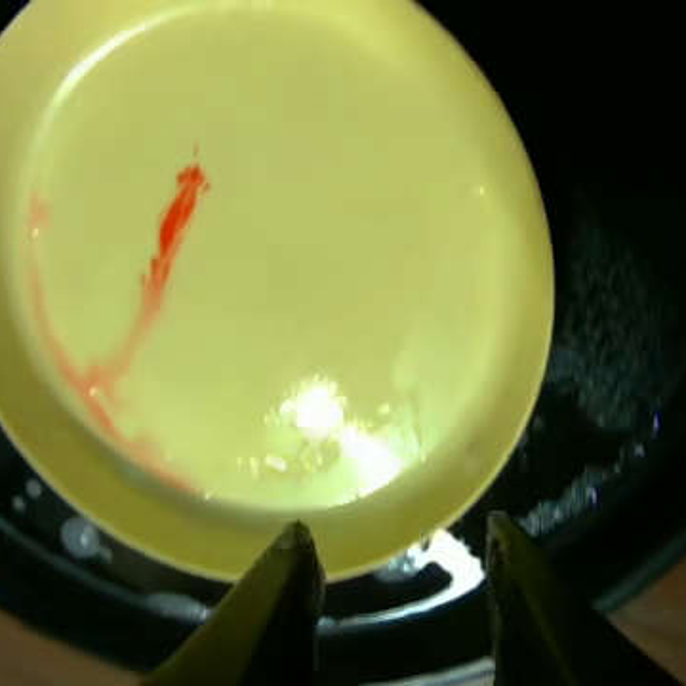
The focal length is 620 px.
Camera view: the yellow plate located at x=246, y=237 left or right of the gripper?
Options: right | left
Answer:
left
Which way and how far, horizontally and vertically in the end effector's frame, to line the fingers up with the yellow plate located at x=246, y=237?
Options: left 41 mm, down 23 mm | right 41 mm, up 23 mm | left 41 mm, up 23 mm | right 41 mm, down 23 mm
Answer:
left 41 mm, up 23 mm
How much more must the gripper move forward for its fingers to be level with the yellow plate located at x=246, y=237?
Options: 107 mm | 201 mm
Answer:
107 mm
